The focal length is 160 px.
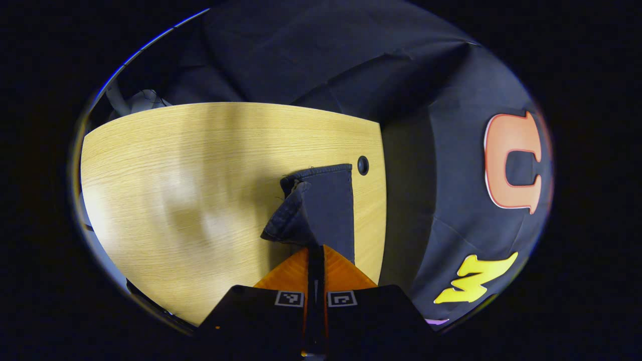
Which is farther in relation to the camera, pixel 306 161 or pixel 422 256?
pixel 422 256

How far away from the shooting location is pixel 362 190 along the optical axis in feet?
1.436

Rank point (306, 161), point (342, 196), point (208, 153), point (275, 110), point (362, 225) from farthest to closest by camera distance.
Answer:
point (362, 225), point (342, 196), point (306, 161), point (275, 110), point (208, 153)

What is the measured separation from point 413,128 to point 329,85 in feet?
1.156

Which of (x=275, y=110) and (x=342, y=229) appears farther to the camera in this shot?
(x=342, y=229)

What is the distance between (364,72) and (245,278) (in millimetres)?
690

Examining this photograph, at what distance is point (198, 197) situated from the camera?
6.98 inches

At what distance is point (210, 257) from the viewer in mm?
180

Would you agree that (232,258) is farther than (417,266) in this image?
No

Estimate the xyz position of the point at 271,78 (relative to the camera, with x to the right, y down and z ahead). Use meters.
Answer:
(-0.189, -0.463, 0.479)

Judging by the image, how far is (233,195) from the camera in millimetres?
214

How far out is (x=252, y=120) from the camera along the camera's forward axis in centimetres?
22.6

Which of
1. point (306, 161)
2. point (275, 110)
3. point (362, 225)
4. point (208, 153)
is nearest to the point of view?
point (208, 153)

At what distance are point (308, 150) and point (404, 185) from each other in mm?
342

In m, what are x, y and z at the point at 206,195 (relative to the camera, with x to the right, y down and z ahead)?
(-0.160, 0.019, 0.186)

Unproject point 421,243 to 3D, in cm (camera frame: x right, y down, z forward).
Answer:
(33.3, 22.3, 41.6)

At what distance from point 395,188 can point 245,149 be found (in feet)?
1.537

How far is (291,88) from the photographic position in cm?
53.5

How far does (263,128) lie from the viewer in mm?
240

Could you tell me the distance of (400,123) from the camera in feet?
1.385

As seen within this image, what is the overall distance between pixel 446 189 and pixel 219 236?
0.518m

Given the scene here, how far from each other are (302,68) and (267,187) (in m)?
0.489

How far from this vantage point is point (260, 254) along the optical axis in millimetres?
239
